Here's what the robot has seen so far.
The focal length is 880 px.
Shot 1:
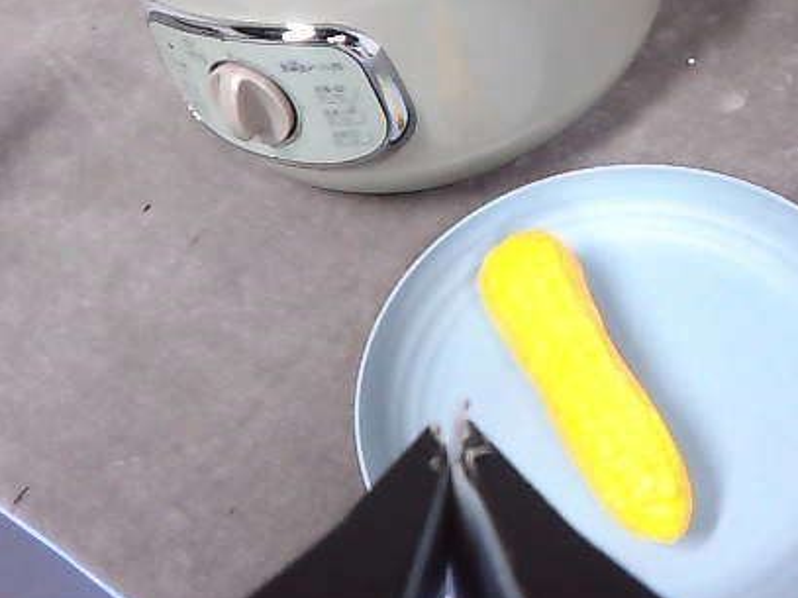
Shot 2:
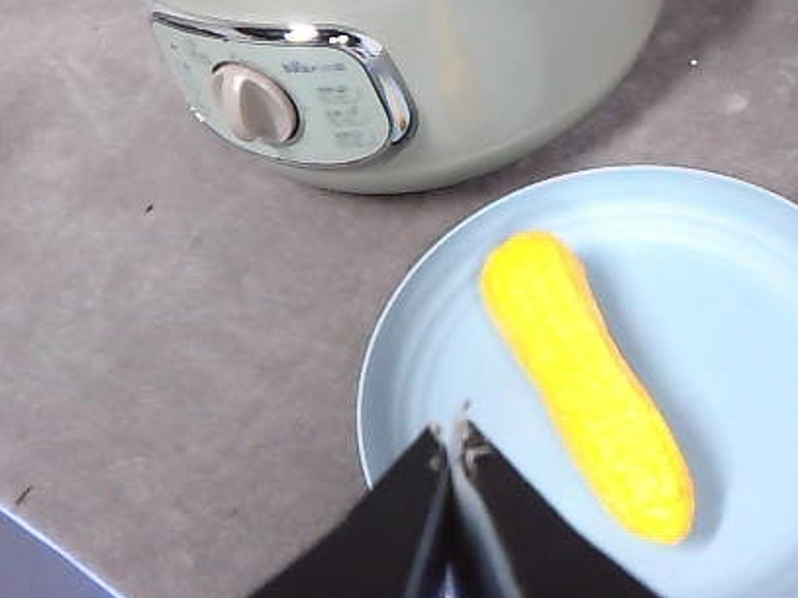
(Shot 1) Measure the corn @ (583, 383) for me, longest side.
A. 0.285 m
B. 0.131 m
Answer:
B
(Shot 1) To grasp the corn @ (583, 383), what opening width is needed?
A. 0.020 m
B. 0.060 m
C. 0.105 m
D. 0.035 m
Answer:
D
